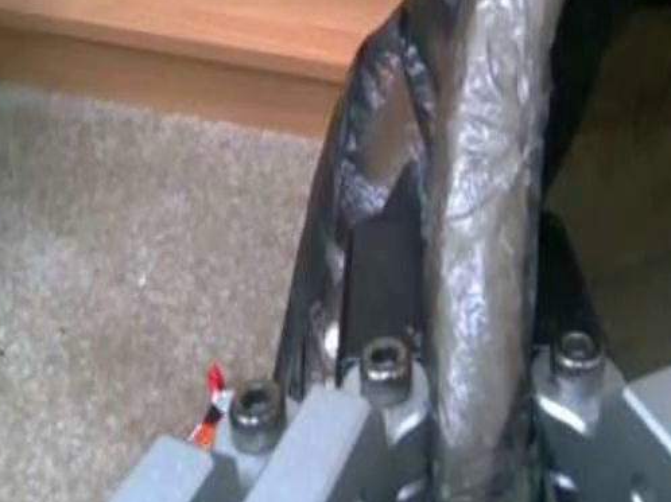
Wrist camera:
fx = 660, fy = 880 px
Q1. Tell me the distance from the viewpoint to the surface at (x=268, y=111). Give it in cm.
A1. 51.6 centimeters

Q2. Tell me the distance from the viewpoint to the surface at (x=368, y=405). Give it in cm.
A2. 9.3 centimeters

Q3. Tell me the distance from the viewpoint to the surface at (x=368, y=137). Give it in cm.
A3. 15.0 centimeters

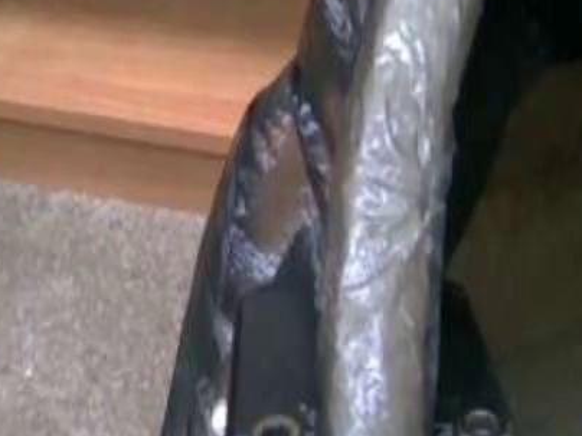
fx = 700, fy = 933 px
Q4. Tell me the distance from the viewpoint to the surface at (x=35, y=196). Give it in cm.
A4. 52.5 centimeters

Q5. Tell me the distance from the viewpoint to the surface at (x=118, y=101). Give it in cm.
A5. 49.0 centimeters

Q6. Tell me the distance from the viewpoint to the surface at (x=159, y=209). Give it in cm.
A6. 52.1 centimeters

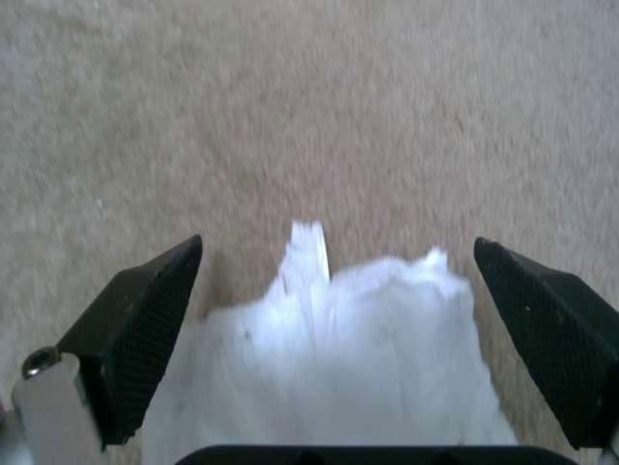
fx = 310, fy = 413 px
Q7. Tell me the distance from the viewpoint to the surface at (x=336, y=41). Give it in cm.
A7. 18.1 centimeters

Q8. Tell me the distance from the viewpoint to the surface at (x=180, y=36). Give it in cm.
A8. 17.3 centimeters

Q9. Tell me the distance from the viewpoint to the surface at (x=93, y=30). Give it in cm.
A9. 17.1 centimeters

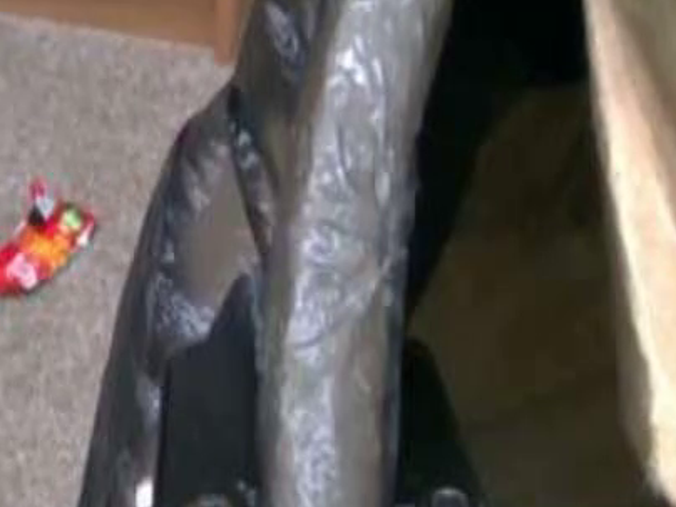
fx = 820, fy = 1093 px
Q10. Tell me the distance from the viewpoint to the small red wrapper @ (x=37, y=250). Give it in cm.
A10. 50.3 centimeters

Q11. Tell me the distance from the viewpoint to the surface at (x=37, y=327). Give it in cm.
A11. 47.3 centimeters

Q12. Tell me the distance from the viewpoint to the surface at (x=72, y=106). Give it in cm.
A12. 59.5 centimeters

